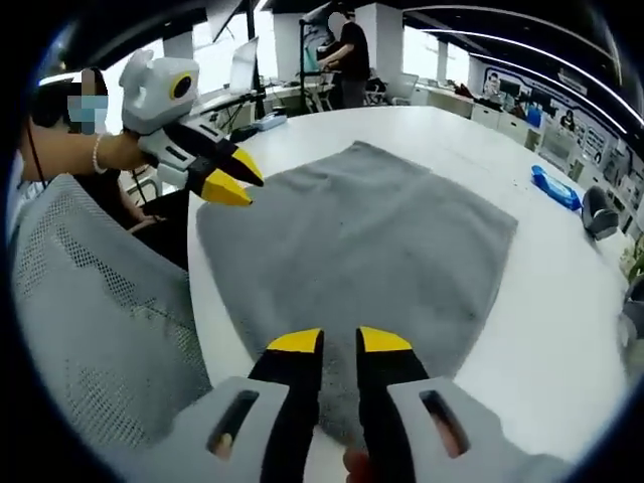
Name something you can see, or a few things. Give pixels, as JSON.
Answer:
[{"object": "mesh chair", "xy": [95, 303]}]

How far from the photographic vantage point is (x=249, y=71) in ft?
1.92

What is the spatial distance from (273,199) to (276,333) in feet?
0.61

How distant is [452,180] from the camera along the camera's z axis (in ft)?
1.08

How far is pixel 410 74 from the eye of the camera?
6.472 feet

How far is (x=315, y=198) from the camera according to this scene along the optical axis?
0.28 metres

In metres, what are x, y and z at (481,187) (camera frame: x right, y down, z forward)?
(0.271, -0.086, 0.315)

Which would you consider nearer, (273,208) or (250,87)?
(273,208)

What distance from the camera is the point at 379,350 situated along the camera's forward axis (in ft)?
0.27

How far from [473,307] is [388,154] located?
1.064ft

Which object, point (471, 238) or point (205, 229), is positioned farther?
point (205, 229)

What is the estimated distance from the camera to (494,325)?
14.4cm

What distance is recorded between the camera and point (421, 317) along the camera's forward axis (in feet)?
0.52

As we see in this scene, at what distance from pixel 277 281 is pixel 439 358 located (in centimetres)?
15.9

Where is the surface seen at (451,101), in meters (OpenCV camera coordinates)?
(1.835, -2.074, 2.457)

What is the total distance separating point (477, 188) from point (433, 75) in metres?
6.14

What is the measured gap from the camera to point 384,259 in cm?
20.6

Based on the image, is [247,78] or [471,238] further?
[247,78]
